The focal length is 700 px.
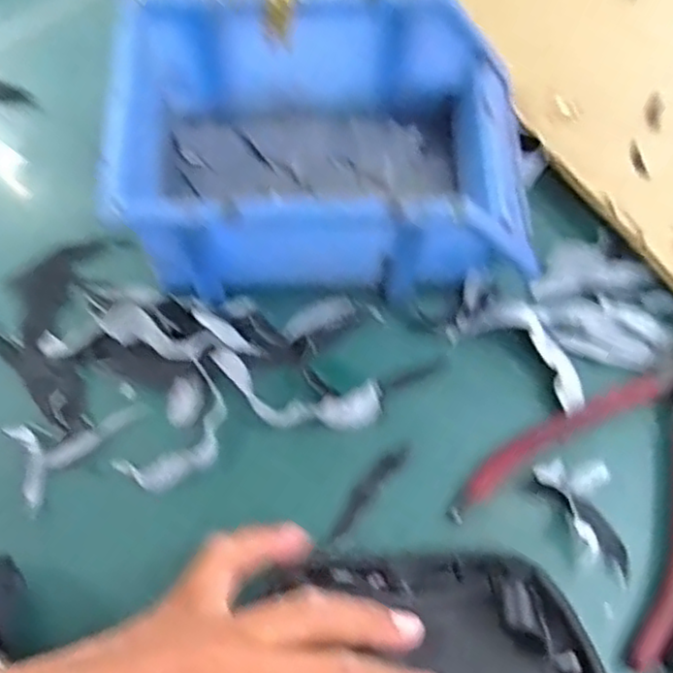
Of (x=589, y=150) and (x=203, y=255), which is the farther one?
(x=589, y=150)

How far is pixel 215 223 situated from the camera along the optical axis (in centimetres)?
27.6

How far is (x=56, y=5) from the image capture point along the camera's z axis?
40.7 centimetres

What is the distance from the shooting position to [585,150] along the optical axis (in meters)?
0.352

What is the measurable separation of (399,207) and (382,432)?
0.101 metres

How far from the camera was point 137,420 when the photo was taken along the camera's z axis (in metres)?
0.314

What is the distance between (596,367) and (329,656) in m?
0.179

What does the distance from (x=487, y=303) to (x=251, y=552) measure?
156mm

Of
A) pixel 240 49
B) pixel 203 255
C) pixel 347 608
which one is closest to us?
pixel 347 608

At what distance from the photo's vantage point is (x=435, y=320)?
330 mm

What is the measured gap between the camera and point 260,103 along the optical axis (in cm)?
35.9

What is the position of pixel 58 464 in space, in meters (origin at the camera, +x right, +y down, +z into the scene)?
(-0.121, 0.056, 0.303)

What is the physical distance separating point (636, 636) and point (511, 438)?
0.302ft

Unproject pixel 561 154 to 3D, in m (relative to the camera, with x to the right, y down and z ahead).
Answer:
(0.110, -0.089, 0.350)

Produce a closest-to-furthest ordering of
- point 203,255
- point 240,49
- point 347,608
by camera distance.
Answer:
point 347,608 → point 203,255 → point 240,49

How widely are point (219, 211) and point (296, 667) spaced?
16.6cm

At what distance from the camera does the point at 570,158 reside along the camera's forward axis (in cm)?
35.0

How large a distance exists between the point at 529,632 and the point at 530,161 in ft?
0.717

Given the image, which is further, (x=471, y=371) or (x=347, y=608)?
(x=471, y=371)

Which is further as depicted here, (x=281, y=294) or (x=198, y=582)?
(x=281, y=294)

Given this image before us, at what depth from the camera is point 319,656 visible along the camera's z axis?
0.233m

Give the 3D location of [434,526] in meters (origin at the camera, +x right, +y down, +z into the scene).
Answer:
(0.042, 0.080, 0.296)

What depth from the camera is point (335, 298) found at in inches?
13.17
